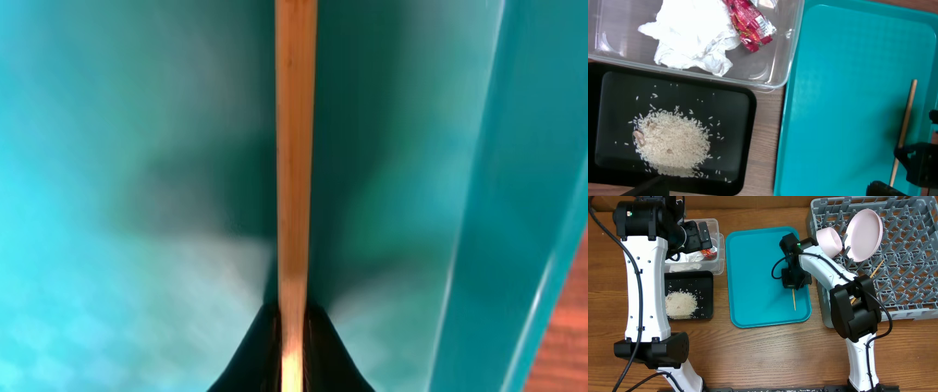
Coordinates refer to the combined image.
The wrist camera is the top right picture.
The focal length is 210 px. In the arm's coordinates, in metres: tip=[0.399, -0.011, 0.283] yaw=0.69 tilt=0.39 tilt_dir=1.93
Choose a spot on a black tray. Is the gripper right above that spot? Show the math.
Black tray: pixel (589, 82)
Where the gripper would land: (746, 120)
Error right in the picture ≈ -0.250 m
Error up in the picture ≈ 0.061 m
Picture right, in the arm's axes = (cos(yaw), sin(yaw)) = (cos(0.69), sin(0.69)) = (0.771, 0.637)
Picture up, in the arm's axes = (-sin(yaw), cos(yaw)) = (-0.637, 0.771)
Move = error right · picture right + error up · picture up = -0.250 · (0.771, 0.637) + 0.061 · (-0.637, 0.771) = (-0.232, -0.112) m
Goal = tip + move = (0.399, -0.011) + (-0.232, -0.112) = (0.167, -0.123) m
Length of the move = √((-0.232)² + (-0.112)²) = 0.258 m
Lined up (within 0.02 m)? 0.258 ≥ 0.02, so no
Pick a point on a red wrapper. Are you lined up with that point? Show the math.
Red wrapper: pixel (749, 23)
Where the gripper would land: (746, 120)
Error right in the picture ≈ 0.002 m
Error up in the picture ≈ 0.162 m
Picture right, in the arm's axes = (cos(yaw), sin(yaw)) = (cos(0.69), sin(0.69)) = (0.771, 0.637)
Picture up, in the arm's axes = (-sin(yaw), cos(yaw)) = (-0.637, 0.771)
Move = error right · picture right + error up · picture up = 0.002 · (0.771, 0.637) + 0.162 · (-0.637, 0.771) = (-0.102, 0.126) m
Goal = tip + move = (0.399, -0.011) + (-0.102, 0.126) = (0.297, 0.115) m
Length of the move = √((-0.102)² + 0.126²) = 0.162 m
Lined up (within 0.02 m)? 0.162 ≥ 0.02, so no
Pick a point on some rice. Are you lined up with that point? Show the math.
Rice: pixel (667, 140)
Where the gripper would land: (746, 120)
Error right in the picture ≈ -0.139 m
Error up in the picture ≈ -0.036 m
Picture right, in the arm's axes = (cos(yaw), sin(yaw)) = (cos(0.69), sin(0.69)) = (0.771, 0.637)
Picture up, in the arm's axes = (-sin(yaw), cos(yaw)) = (-0.637, 0.771)
Move = error right · picture right + error up · picture up = -0.139 · (0.771, 0.637) + (-0.036) · (-0.637, 0.771) = (-0.084, -0.116) m
Goal = tip + move = (0.399, -0.011) + (-0.084, -0.116) = (0.315, -0.127) m
Length of the move = √((-0.084)² + (-0.116)²) = 0.143 m
Lined up (within 0.02 m)? 0.143 ≥ 0.02, so no
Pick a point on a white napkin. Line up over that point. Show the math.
White napkin: pixel (691, 38)
Where the gripper would land: (746, 120)
Error right in the picture ≈ -0.090 m
Error up in the picture ≈ 0.136 m
Picture right, in the arm's axes = (cos(yaw), sin(yaw)) = (cos(0.69), sin(0.69)) = (0.771, 0.637)
Picture up, in the arm's axes = (-sin(yaw), cos(yaw)) = (-0.637, 0.771)
Move = error right · picture right + error up · picture up = -0.090 · (0.771, 0.637) + 0.136 · (-0.637, 0.771) = (-0.156, 0.048) m
Goal = tip + move = (0.399, -0.011) + (-0.156, 0.048) = (0.243, 0.037) m
Length of the move = √((-0.156)² + 0.048²) = 0.163 m
Lined up before moving (within 0.02 m)? 0.163 ≥ 0.02, so no
